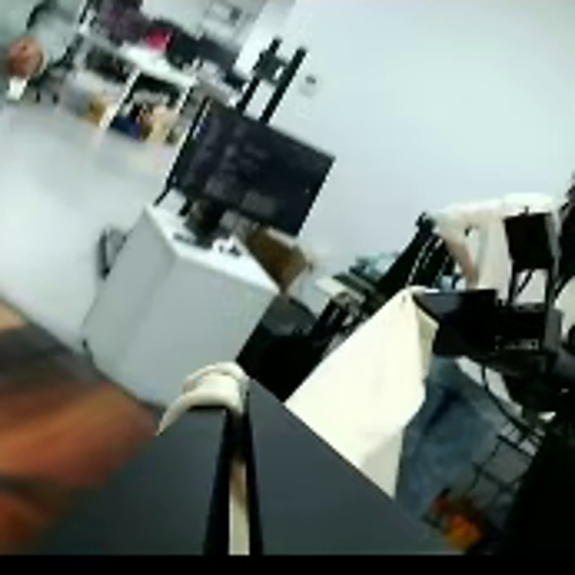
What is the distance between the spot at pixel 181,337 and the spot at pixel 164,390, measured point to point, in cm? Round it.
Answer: 23 cm
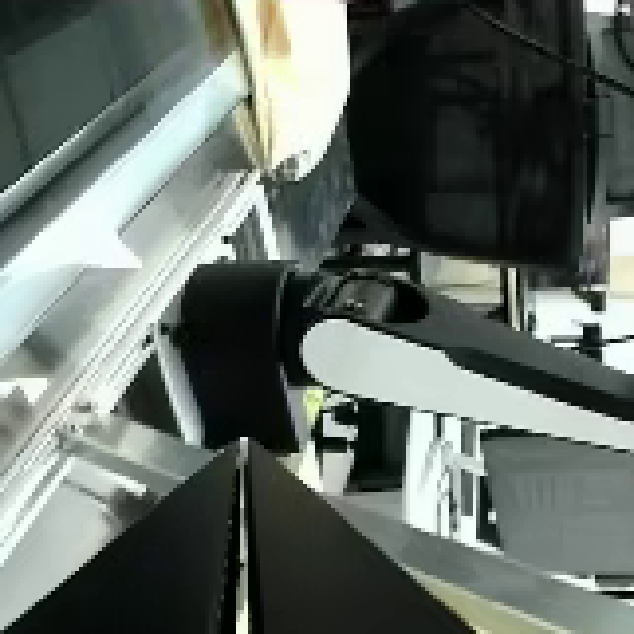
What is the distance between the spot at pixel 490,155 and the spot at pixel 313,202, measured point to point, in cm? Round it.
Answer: 63 cm
